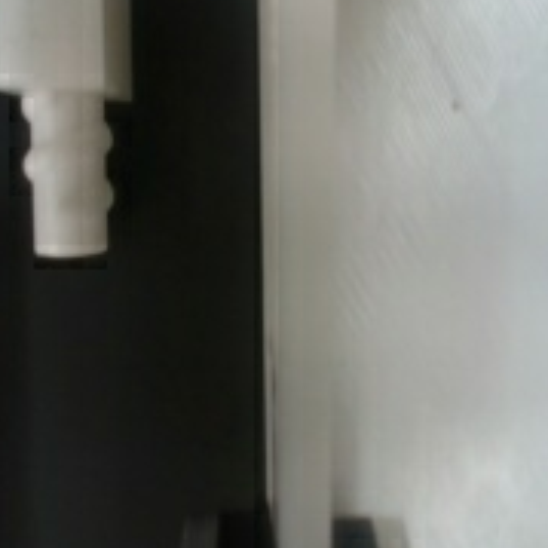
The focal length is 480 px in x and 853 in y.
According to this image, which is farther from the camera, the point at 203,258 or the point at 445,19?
the point at 203,258

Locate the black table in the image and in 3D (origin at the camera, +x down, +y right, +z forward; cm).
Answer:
(188,381), at (2.0, -2.9, 16.1)

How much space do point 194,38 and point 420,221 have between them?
0.076m

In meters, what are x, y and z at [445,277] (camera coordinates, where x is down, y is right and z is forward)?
(0.001, 0.048, 0.137)

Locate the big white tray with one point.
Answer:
(295,258)

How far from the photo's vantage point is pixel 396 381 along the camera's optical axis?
13.8 centimetres

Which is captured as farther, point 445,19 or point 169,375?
point 169,375

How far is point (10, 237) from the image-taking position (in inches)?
6.09

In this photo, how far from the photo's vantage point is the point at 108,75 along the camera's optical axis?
0.131 metres

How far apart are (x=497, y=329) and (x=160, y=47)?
11.1 cm

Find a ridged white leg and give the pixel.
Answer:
[65,130]

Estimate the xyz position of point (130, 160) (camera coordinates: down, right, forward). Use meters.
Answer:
(-0.021, -0.046, 0.155)

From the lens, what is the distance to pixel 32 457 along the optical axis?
6.32 inches

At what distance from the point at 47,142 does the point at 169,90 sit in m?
0.039

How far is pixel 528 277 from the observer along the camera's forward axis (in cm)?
13.7

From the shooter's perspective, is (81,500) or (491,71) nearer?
(491,71)

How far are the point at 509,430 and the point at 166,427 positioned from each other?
0.347 feet

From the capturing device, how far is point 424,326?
13.8 cm

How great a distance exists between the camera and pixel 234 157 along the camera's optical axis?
156mm

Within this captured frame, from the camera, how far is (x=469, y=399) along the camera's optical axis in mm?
139
